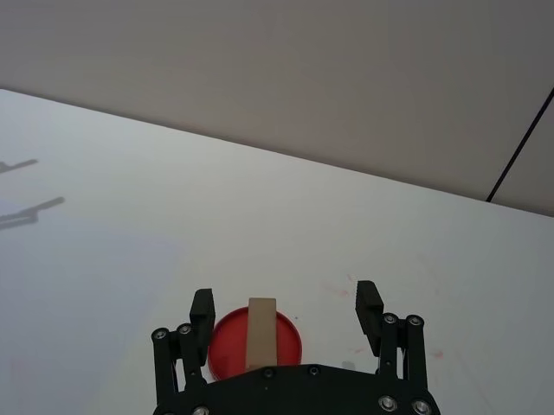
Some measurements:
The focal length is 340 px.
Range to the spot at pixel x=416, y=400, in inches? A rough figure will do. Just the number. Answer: 4
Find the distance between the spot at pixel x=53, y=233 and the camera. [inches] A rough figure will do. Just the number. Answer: 12
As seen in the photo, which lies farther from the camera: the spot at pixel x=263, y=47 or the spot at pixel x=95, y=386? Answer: spot at pixel x=263, y=47
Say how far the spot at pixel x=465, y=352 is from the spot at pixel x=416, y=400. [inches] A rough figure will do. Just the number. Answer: 7
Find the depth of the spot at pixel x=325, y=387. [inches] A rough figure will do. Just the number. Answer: 4
